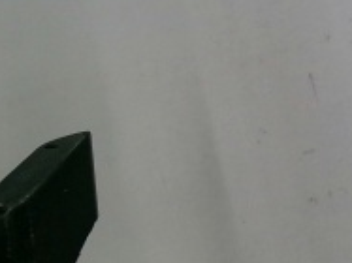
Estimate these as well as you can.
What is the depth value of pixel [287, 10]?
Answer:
It's about 9.6 inches away.
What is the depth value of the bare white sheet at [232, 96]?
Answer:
It's about 9.2 inches away.
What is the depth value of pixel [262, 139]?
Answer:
It's about 9.0 inches away.
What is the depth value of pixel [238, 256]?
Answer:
It's about 8.5 inches away.
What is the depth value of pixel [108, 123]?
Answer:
It's about 9.1 inches away.
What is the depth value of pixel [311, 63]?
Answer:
It's about 9.3 inches away.
